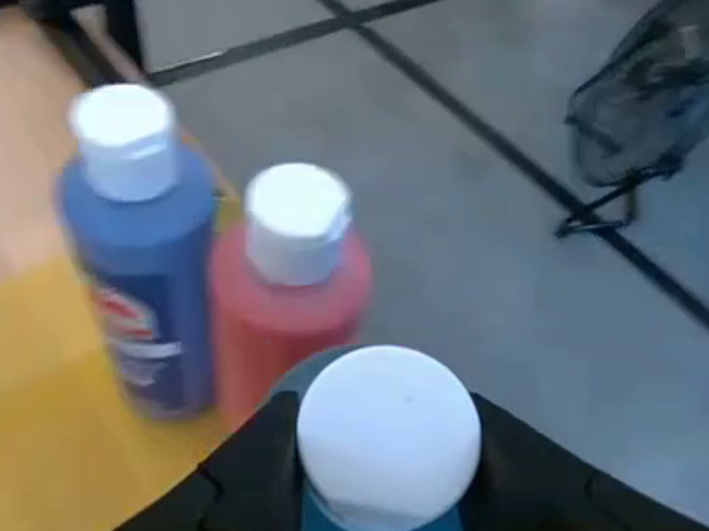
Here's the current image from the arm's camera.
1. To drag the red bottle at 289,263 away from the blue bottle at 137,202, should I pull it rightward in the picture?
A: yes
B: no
A
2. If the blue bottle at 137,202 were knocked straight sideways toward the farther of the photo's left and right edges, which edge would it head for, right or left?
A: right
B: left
A
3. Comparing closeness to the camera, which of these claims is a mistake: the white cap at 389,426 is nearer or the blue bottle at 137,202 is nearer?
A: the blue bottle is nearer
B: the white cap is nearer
A
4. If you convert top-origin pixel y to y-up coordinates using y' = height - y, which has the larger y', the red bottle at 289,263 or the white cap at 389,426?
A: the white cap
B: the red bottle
B
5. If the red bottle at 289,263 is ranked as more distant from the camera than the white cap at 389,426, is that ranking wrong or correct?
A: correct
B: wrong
A
